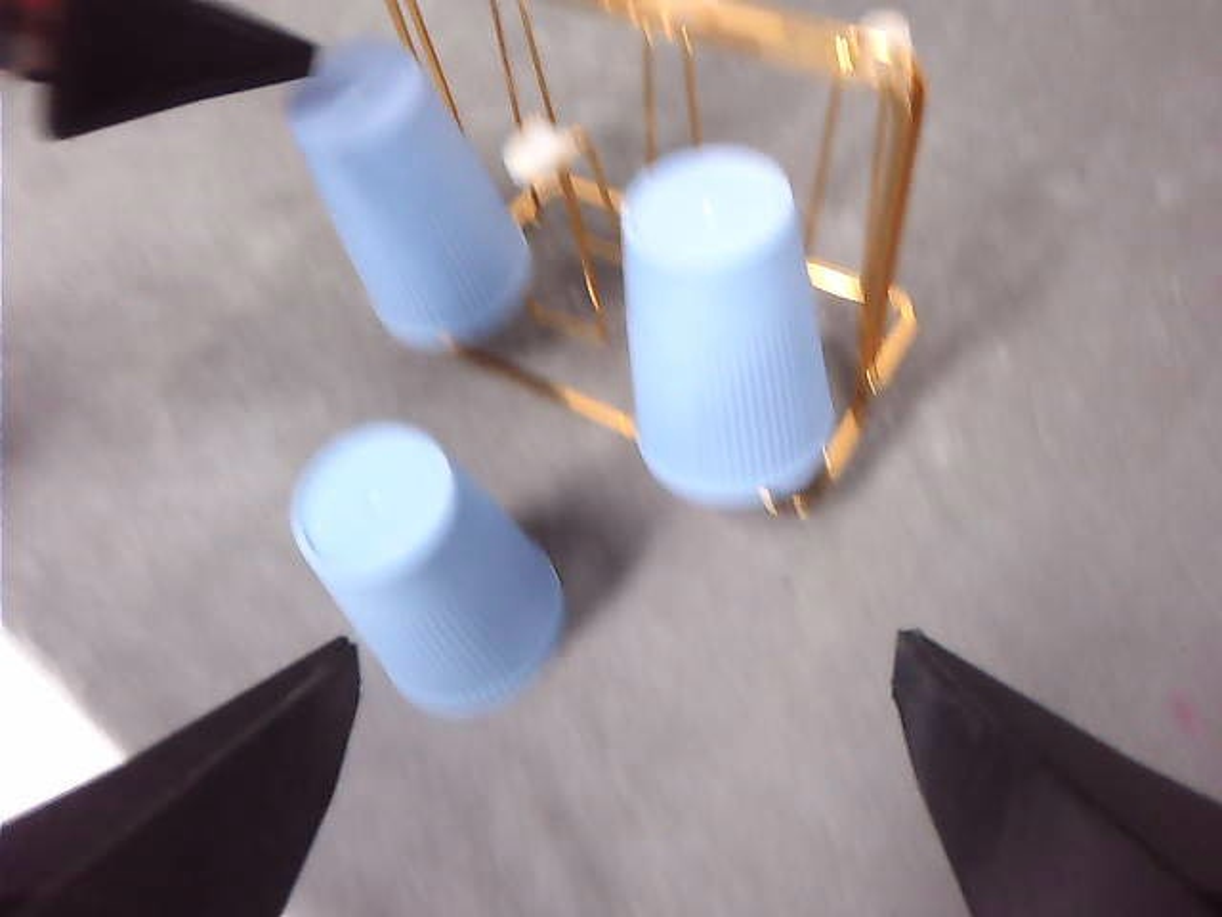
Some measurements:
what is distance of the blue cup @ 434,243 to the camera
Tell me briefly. Roughly 14.1 inches.
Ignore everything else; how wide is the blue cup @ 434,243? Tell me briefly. It measures about 2.6 inches.
